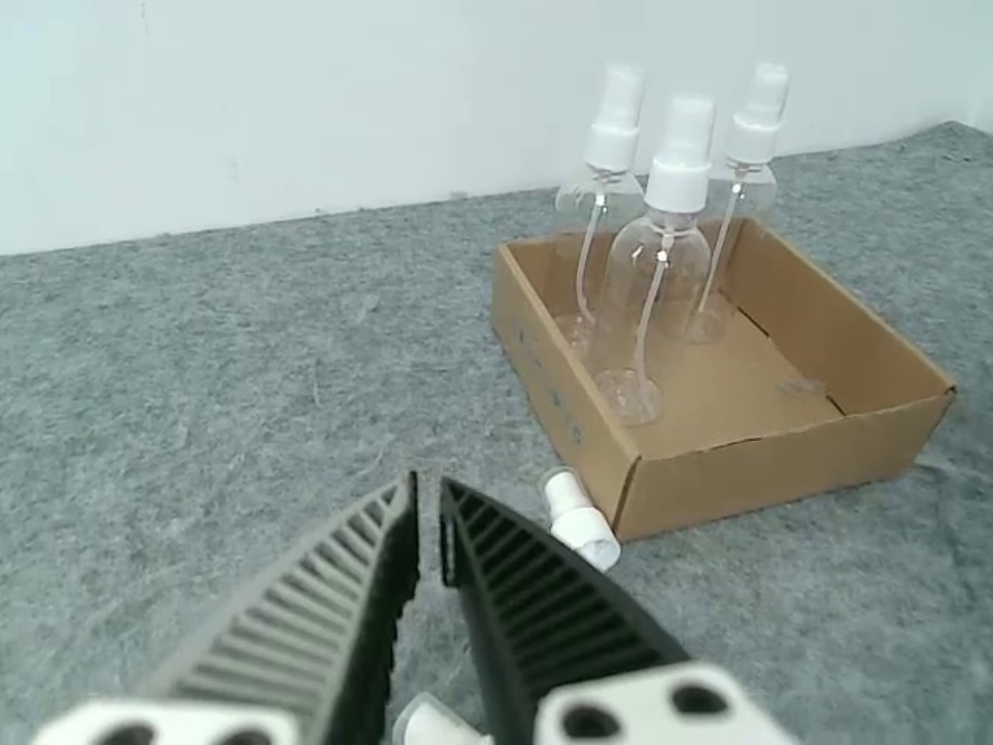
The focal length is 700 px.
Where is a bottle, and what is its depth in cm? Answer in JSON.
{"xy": [660, 255], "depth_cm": 29.3}
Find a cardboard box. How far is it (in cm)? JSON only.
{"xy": [742, 441], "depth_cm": 27.2}
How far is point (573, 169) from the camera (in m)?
0.57
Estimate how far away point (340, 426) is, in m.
0.34
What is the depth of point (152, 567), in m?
0.28
